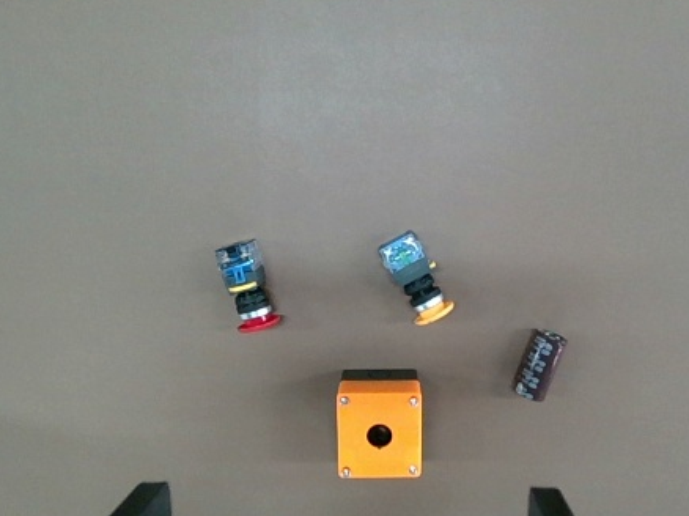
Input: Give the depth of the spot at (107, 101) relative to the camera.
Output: approx. 54.6 cm
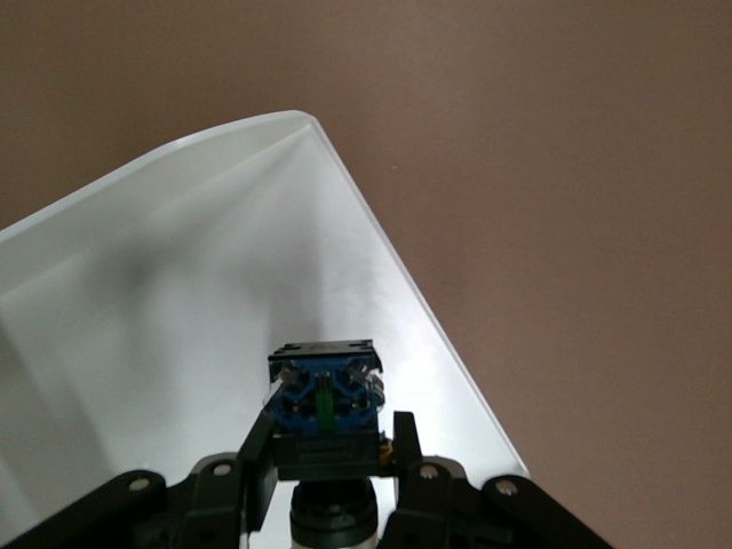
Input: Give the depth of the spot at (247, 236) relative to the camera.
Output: approx. 25.6 cm
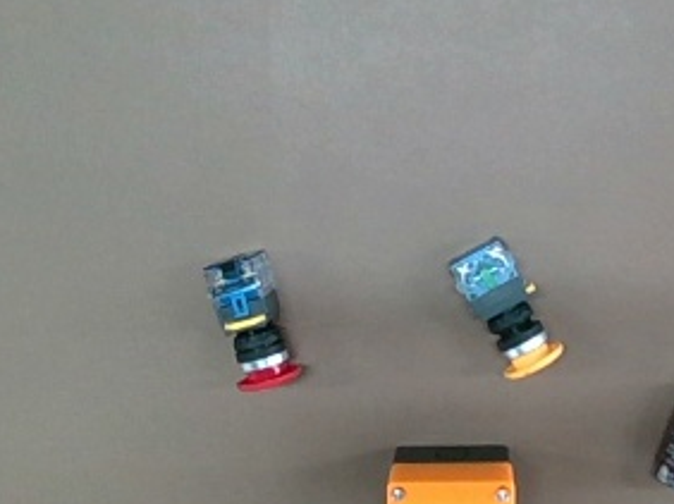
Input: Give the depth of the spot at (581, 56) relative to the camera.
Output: approx. 52.7 cm
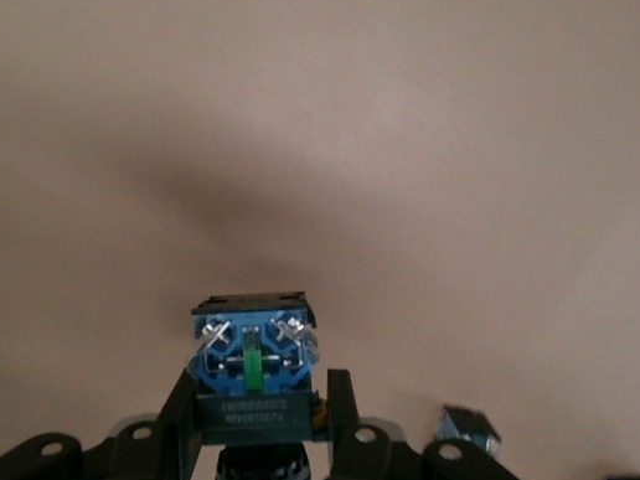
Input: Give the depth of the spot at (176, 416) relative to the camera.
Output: approx. 12.7 cm
